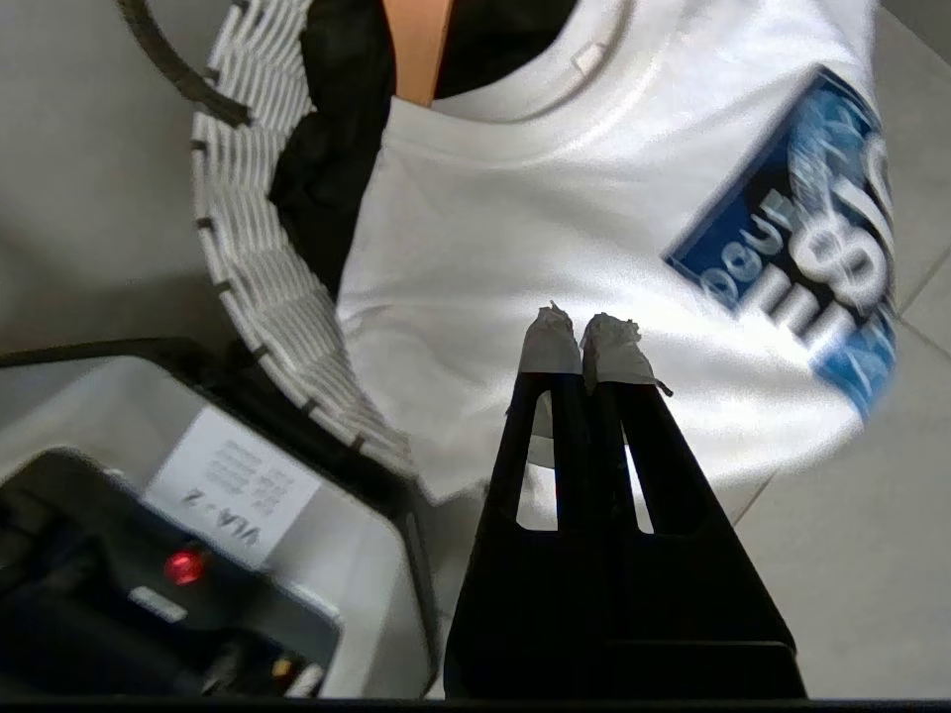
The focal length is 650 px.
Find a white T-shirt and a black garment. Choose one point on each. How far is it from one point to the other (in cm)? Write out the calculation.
White T-shirt: pixel (656, 196), depth: about 33.2 cm
Black garment: pixel (502, 33), depth: about 36.0 cm
Gap across the image: about 12.7 cm
Depth gap = 36.0 - 33.2 = 2.8 cm
Straight-line distance = sqrt(gap across the image^2 + depth gap^2) = sqrt(12.7^2 + 2.8^2) = 13.0 cm
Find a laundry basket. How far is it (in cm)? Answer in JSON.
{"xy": [272, 293], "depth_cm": 41.0}
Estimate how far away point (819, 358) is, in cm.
30.0
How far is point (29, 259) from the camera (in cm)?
67.6
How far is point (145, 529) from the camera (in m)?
0.49
